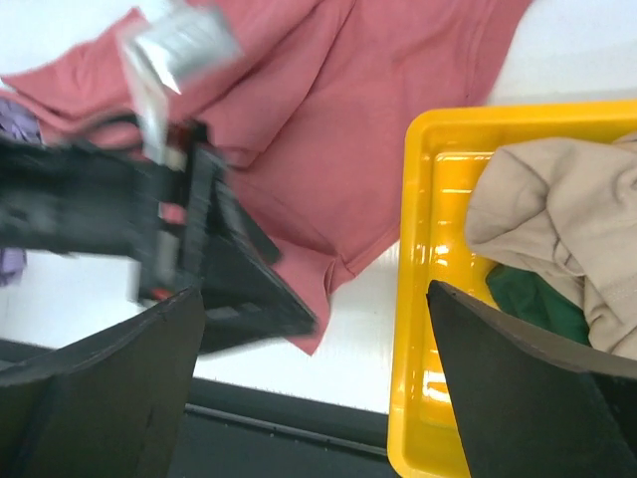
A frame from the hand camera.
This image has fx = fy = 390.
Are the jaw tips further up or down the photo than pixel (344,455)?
up
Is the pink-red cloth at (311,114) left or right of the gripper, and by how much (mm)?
7 to the left
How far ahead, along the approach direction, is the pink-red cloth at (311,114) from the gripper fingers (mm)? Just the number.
227
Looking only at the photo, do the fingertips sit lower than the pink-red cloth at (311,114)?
yes
